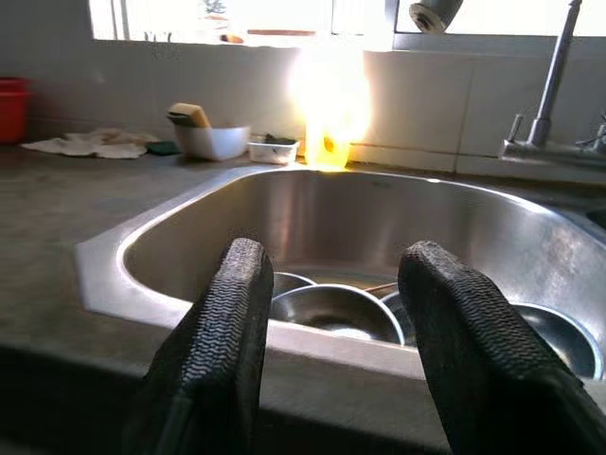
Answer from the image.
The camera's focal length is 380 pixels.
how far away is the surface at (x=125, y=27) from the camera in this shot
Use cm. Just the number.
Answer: 85.0
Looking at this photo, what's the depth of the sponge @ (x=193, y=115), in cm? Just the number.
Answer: 62.4
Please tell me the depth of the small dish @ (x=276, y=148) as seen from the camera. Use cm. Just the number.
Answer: 65.8
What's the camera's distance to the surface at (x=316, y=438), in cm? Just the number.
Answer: 16.0
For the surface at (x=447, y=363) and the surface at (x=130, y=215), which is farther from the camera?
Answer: surface at (x=130, y=215)
